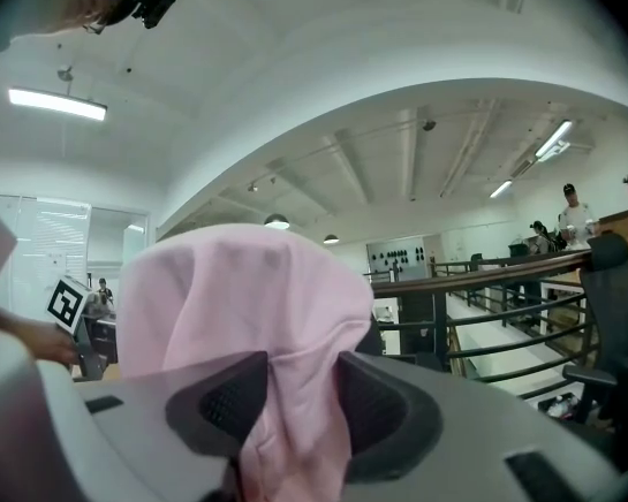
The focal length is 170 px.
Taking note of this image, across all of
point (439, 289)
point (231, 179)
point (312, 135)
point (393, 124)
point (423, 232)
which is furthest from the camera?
point (423, 232)

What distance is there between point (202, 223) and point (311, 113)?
6.136m

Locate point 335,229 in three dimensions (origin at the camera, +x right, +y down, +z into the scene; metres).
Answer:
(0.880, -0.857, 6.983)

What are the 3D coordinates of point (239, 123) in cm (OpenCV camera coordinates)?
(-78.5, -140.9, 159.7)

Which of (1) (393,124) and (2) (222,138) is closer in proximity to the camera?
(2) (222,138)

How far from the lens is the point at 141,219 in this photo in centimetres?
213.5

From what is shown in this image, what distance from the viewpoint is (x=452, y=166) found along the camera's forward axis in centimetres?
409.7

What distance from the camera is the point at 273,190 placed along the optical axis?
4.945 meters

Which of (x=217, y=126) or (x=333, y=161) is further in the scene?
(x=333, y=161)

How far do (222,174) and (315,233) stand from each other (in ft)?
18.907

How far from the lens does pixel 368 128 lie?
3.057 metres

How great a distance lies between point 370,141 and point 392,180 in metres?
2.005

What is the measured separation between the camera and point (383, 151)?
12.589ft

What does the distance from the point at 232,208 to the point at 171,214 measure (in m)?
3.413

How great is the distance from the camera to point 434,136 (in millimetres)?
3140

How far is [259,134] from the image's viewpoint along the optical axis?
1397mm

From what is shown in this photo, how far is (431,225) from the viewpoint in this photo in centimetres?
567.8

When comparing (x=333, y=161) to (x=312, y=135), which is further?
(x=333, y=161)

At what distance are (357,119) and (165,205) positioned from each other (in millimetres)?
3069

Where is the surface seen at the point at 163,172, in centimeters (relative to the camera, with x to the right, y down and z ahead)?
(-278.3, -156.0, 249.1)

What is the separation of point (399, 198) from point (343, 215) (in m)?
2.196

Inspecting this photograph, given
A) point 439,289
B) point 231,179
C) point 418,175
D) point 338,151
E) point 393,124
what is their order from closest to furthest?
point 439,289 → point 231,179 → point 393,124 → point 338,151 → point 418,175

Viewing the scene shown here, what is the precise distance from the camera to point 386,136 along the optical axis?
3342 millimetres
